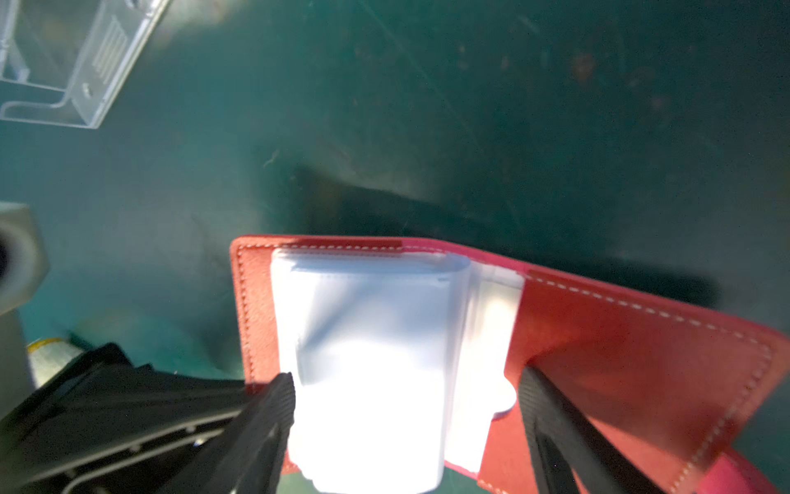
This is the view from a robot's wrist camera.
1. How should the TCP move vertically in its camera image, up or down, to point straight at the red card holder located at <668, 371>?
up
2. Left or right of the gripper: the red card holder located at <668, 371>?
right
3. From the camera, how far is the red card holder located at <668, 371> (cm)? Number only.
7.9
